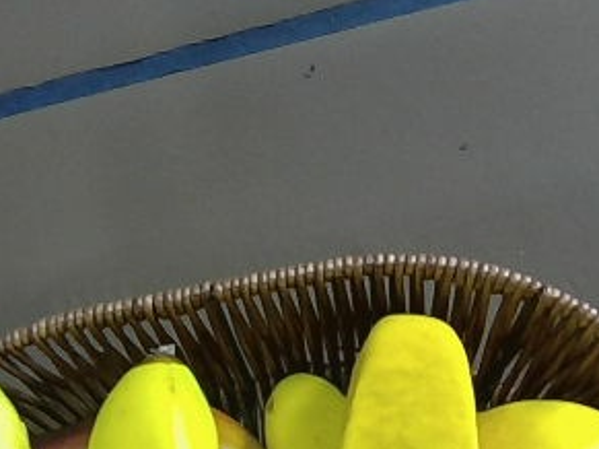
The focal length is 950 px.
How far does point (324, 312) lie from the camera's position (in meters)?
0.320

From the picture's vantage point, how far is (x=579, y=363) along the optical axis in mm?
306

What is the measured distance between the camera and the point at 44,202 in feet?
1.234

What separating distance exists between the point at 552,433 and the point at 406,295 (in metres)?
0.069

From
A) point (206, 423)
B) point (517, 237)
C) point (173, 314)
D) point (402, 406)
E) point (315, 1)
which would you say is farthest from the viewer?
point (315, 1)

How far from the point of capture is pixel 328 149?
360 mm

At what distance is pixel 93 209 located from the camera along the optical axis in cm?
37.3

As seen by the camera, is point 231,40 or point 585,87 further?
point 231,40

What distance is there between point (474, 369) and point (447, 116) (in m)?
0.094

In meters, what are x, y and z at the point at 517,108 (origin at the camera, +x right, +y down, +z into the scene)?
(0.080, -0.043, 0.350)

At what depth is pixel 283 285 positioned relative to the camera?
0.310 metres

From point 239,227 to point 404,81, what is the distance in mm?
83

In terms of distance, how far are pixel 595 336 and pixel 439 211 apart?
0.078 m

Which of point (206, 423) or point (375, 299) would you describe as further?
point (375, 299)

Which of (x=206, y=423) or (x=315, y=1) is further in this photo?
(x=315, y=1)

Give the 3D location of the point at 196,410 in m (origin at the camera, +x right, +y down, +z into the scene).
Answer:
(-0.030, 0.054, 0.277)

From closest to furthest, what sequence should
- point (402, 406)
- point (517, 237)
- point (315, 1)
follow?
point (402, 406) → point (517, 237) → point (315, 1)

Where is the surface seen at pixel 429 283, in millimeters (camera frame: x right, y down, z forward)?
(43, 20, 317)

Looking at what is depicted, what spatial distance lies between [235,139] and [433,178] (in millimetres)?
77

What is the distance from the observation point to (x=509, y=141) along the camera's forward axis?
1.146ft

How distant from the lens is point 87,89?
379 millimetres

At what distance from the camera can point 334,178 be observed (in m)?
0.358
